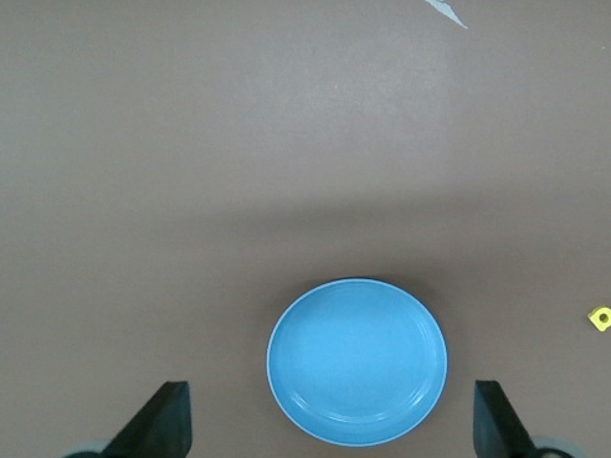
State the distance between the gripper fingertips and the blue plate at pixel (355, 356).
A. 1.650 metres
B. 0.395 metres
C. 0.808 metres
B
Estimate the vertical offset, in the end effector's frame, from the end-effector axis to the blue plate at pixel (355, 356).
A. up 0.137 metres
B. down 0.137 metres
B
